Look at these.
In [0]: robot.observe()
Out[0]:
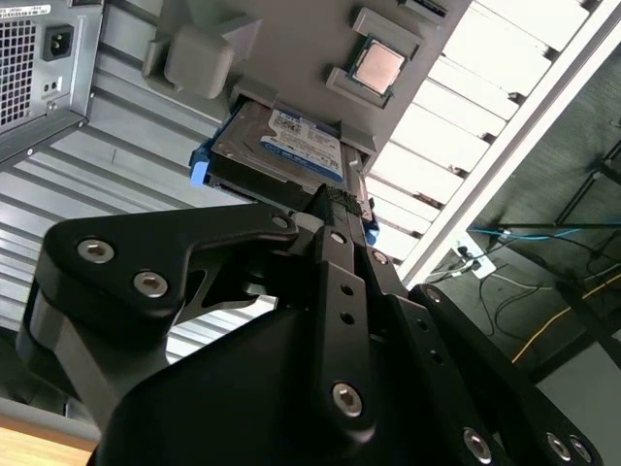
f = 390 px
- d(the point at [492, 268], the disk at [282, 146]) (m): 1.38
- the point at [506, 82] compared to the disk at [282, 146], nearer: disk at [282, 146]
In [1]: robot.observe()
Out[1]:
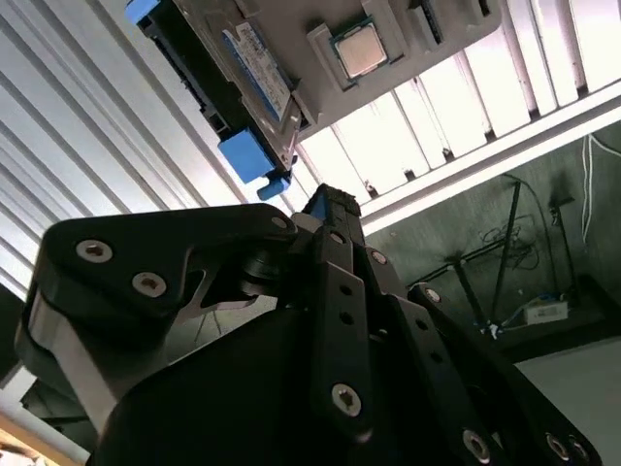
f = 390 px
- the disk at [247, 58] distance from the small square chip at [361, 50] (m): 0.11
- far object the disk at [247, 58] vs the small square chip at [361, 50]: small square chip
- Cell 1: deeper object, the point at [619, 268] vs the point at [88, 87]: point at [619, 268]
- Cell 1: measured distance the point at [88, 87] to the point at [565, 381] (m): 1.86
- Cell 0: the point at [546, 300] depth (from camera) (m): 1.52
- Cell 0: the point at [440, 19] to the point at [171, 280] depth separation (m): 0.21
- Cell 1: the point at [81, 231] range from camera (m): 0.07
